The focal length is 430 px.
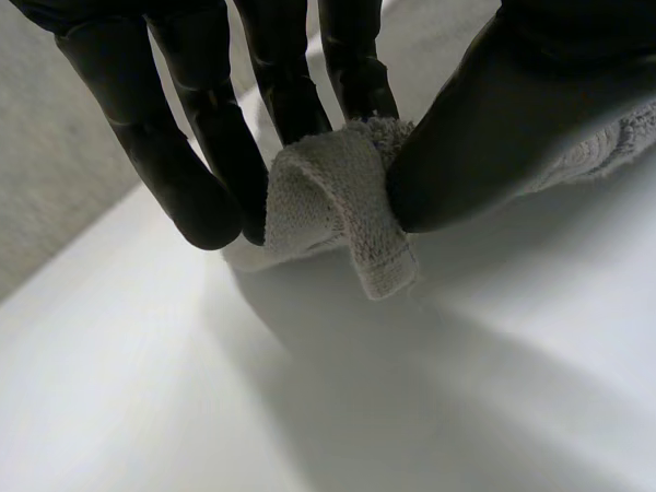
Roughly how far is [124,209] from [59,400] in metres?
0.297

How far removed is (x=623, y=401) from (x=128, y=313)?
0.988 ft

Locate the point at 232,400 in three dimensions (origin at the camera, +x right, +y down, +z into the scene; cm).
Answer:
(-4.4, 7.2, 19.8)

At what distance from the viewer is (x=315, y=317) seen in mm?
206

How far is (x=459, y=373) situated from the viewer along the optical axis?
0.149 metres

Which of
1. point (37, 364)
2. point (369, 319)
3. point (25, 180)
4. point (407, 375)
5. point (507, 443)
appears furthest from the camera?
point (25, 180)

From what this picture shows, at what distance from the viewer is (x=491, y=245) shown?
0.585ft

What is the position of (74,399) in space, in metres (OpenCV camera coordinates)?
(-0.160, 0.098, 0.271)

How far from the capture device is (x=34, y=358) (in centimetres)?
35.1

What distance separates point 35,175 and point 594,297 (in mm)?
584

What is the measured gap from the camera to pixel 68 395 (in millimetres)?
278

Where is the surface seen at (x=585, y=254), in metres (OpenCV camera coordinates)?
(0.093, 0.003, 0.154)

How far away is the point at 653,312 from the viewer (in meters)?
0.130

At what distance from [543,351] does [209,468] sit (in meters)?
0.140

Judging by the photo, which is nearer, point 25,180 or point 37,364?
point 37,364

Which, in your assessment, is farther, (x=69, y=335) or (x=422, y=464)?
(x=69, y=335)

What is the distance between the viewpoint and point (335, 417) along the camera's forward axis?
0.537 feet

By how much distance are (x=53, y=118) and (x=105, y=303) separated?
0.957 feet

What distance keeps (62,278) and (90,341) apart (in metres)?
0.189

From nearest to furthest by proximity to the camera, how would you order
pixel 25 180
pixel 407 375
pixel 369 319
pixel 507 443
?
pixel 507 443 → pixel 407 375 → pixel 369 319 → pixel 25 180

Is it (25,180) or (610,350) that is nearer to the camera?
(610,350)

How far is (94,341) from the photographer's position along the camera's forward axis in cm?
31.1

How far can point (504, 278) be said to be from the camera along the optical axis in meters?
0.165
